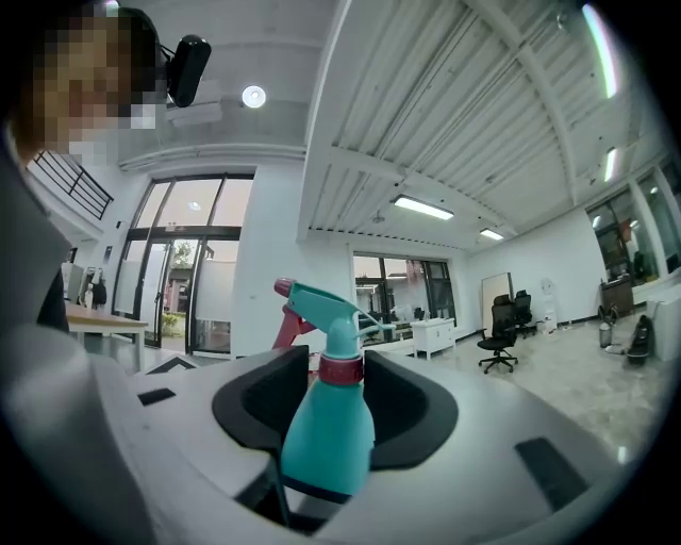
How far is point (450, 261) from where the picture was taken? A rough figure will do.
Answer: Point (450, 261) sits about 14 ft away.
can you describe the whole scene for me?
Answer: a fisheye view shows a teal spray bottle between the black jaws of a gripper, with a person whose face is blurred at the upper left. behind it is a white room with tall glass doors, a ribbed ceiling with strip lights, and a shiny floor. there are black office chairs and a white cabinet further back.
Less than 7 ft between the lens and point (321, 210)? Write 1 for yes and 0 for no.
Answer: 0
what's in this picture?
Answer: a gripper is holding a teal spray bottle in a bright, white room with office chairs and big windows.
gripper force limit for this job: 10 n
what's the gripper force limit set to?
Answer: 10 n
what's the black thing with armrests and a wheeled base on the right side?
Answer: it's an office chair.
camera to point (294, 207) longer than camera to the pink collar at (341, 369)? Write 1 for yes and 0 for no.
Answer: 1
